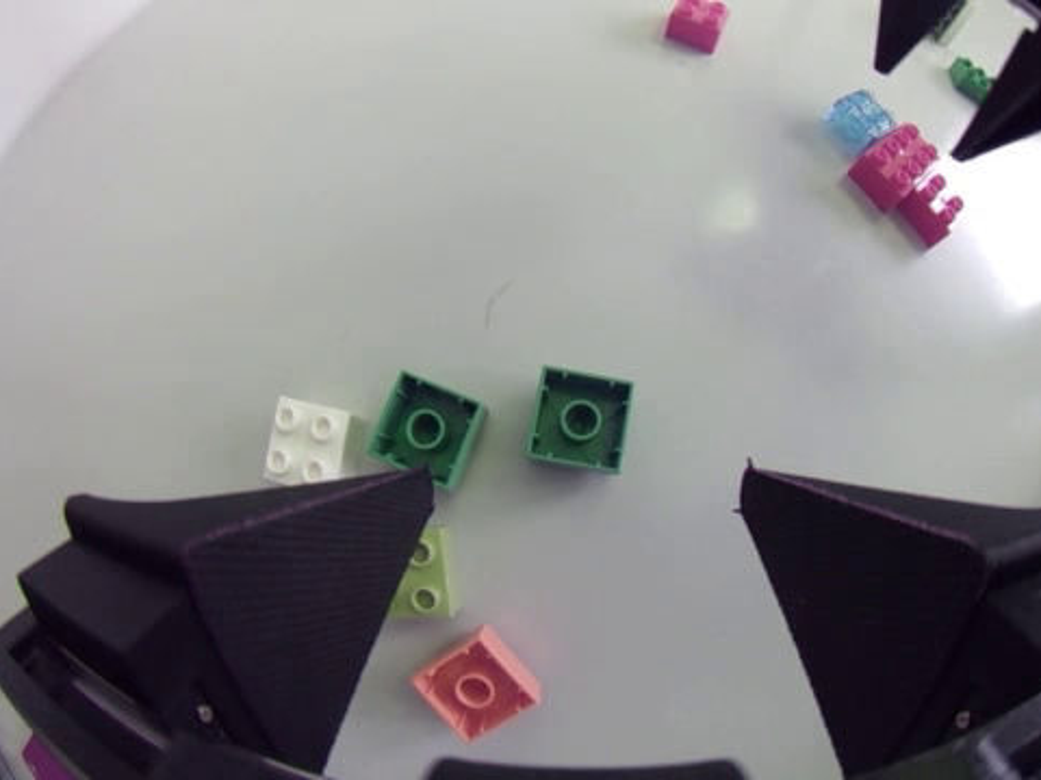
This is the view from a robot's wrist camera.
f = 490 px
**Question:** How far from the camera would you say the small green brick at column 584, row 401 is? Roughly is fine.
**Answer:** 16 centimeters.

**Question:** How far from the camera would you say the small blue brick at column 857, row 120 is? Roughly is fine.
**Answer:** 22 centimeters.

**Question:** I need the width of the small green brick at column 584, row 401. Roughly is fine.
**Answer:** 3 centimeters.

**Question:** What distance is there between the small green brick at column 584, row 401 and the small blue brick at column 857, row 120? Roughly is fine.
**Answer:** 22 centimeters.

